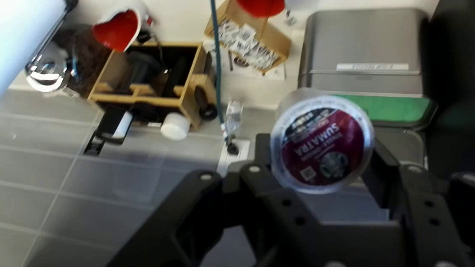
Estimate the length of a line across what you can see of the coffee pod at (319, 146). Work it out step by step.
True size ≈ 4.7 cm
Edge pixels: (306, 193), (335, 96)
Size in the image = sqrt((335 - 306)^2 + (193 - 96)^2) = 101 px
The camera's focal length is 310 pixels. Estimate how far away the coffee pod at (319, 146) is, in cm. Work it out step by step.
Depth = focal length * true size / size in the image = 310 * 4.7 / 101 = 14.4 cm
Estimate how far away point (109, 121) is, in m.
0.778
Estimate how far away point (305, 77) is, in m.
0.588
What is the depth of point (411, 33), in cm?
57.4
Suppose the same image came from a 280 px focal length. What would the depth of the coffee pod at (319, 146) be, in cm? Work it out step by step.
Depth = focal length * true size / size in the image = 280 * 4.7 / 101 = 13.0 cm
